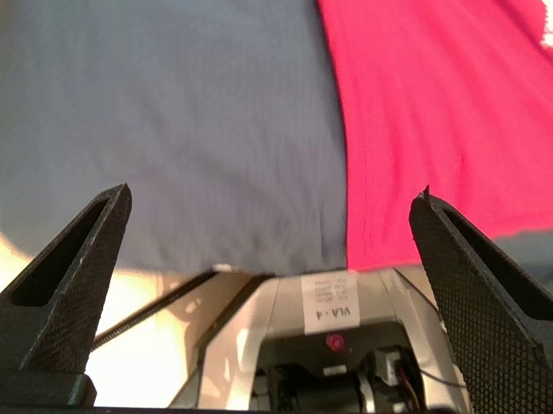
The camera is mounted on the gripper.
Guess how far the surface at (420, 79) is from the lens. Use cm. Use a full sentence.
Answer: The estimated depth of the surface at (420, 79) from the camera is 31.9 cm.
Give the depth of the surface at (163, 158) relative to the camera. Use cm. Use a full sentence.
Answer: The surface at (163, 158) is at a depth of 27.2 cm.
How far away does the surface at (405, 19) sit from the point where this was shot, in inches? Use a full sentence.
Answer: In this image, the depth of the surface at (405, 19) is roughly 12.4 in.
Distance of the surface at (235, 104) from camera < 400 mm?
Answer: Yes
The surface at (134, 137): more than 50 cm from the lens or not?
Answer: No
